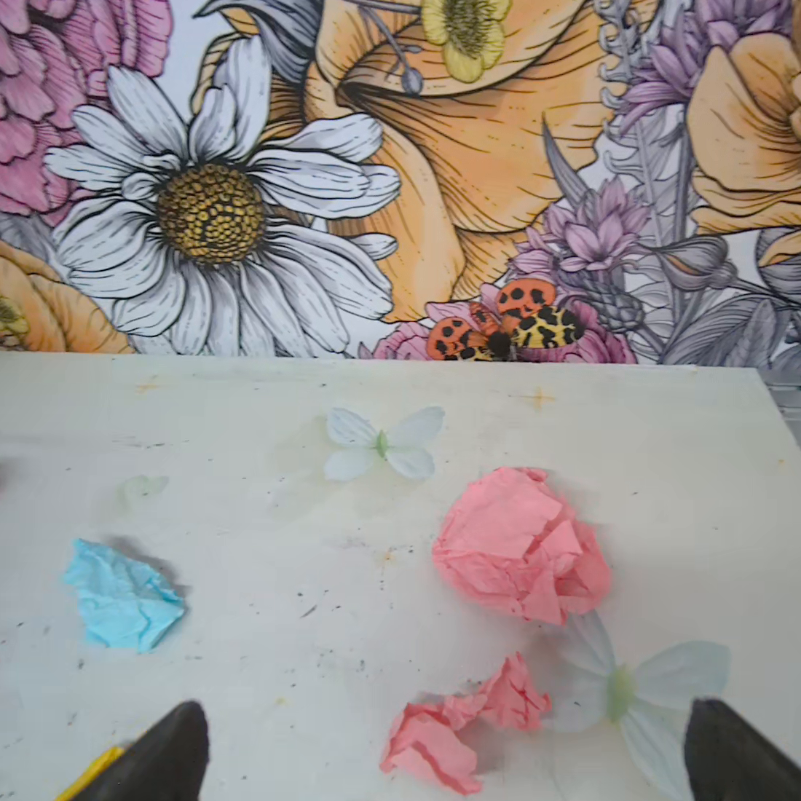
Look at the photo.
side shift to align with the light blue paper scrap at x=129, y=604 = 19.1 centimeters left
gripper advance to level with the light blue paper scrap at x=129, y=604 = 16.6 centimeters
